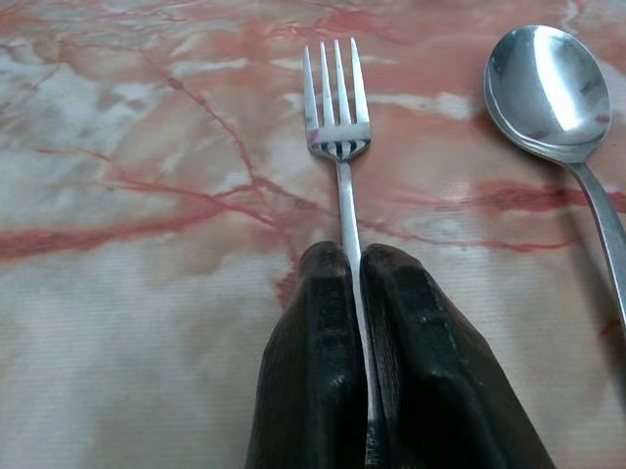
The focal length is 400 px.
[request] Can you tell how far the fork is from the camera? If something is missing from the image, reply "N/A".
[reply] 14.3cm.
[request] Find a spoon. Give the pixel, then the depth in cm. If something is missing from the image, reply "N/A".
[reply] (548, 88), 12.9cm
[request] Depth reading at the spot at pixel (76, 215)?
[reply] 13.6cm.
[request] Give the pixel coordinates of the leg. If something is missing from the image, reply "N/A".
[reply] N/A
